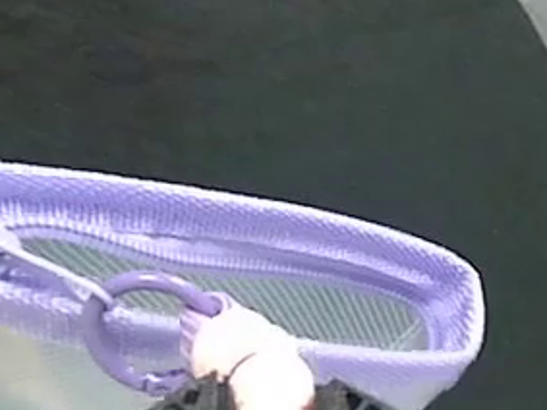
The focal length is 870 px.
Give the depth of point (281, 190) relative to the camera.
About 0.346 m from the camera.
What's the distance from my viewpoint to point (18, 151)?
About 0.316 m from the camera.
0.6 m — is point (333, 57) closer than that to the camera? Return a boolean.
True
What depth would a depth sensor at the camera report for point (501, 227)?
0.375 m or so.
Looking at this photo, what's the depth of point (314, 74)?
Maybe 0.368 m.
